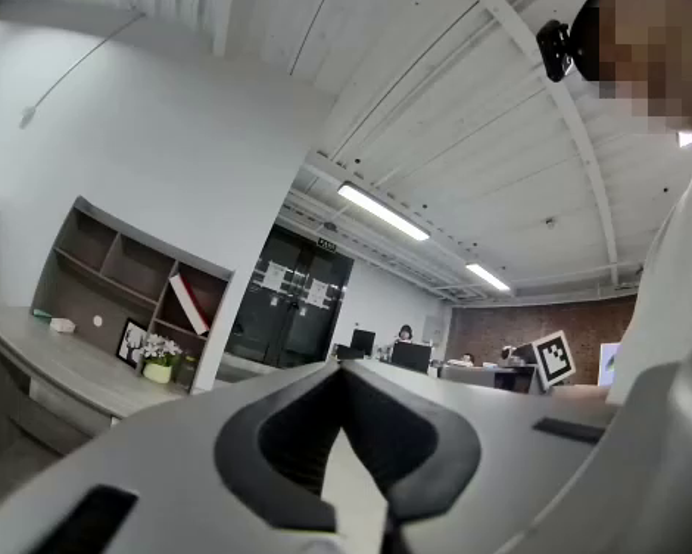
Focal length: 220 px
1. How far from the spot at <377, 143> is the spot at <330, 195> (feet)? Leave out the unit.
4.4
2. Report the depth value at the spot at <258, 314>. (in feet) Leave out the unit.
13.5
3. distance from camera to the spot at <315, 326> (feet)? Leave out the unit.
15.2
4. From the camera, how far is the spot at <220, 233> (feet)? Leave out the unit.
3.9
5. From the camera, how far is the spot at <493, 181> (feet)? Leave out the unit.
7.2
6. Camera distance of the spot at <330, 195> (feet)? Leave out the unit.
11.1
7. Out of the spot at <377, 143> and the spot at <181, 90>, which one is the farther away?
spot at <377, 143>
